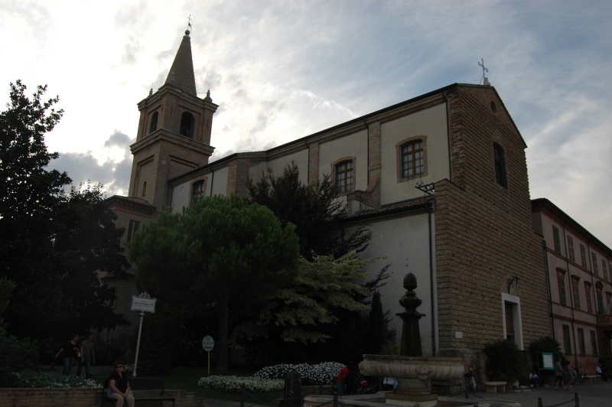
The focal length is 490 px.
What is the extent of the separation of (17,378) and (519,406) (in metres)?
10.2

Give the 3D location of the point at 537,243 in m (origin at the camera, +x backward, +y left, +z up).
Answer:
(-25.09, -11.76, -2.04)

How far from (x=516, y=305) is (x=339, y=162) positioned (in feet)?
34.6

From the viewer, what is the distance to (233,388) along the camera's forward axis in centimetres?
1395

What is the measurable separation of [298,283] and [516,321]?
1030 cm

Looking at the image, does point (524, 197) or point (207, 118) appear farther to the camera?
point (207, 118)

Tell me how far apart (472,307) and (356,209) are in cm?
636

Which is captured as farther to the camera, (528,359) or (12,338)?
(528,359)

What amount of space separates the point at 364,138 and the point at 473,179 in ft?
19.8

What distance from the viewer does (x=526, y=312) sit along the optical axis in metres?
22.2

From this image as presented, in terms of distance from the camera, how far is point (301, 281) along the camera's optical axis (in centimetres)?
1734

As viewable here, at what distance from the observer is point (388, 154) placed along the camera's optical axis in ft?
75.6

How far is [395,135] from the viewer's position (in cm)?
2300

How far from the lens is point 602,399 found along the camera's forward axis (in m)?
16.2

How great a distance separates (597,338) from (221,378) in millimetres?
27875

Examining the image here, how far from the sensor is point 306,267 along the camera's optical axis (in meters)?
17.9

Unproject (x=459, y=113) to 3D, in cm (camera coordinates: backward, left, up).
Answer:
(-2077, -645, 378)

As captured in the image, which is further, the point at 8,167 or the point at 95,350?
the point at 95,350

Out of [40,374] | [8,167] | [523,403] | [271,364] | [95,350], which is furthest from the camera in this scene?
[95,350]

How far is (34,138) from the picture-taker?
17.3m

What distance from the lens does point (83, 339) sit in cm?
2244

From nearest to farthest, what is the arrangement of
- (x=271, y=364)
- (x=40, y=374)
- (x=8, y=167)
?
(x=40, y=374) < (x=8, y=167) < (x=271, y=364)

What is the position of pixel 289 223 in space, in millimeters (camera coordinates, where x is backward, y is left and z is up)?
(-16891, 563, -693)
